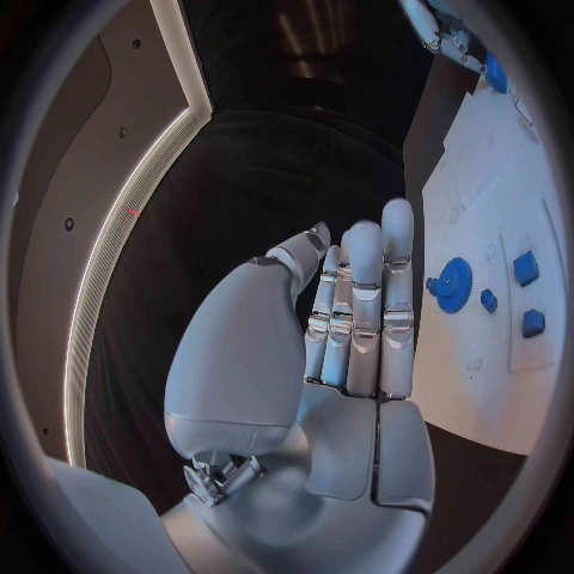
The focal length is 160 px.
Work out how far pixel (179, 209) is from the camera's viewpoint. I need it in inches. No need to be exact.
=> 33 inches
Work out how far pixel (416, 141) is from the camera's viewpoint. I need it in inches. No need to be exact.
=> 14 inches
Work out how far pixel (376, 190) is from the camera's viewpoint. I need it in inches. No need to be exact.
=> 28 inches
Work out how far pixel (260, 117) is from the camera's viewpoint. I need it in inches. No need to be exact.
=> 38 inches
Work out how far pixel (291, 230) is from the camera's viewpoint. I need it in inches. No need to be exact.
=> 28 inches
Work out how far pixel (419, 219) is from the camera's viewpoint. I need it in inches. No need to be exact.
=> 12 inches
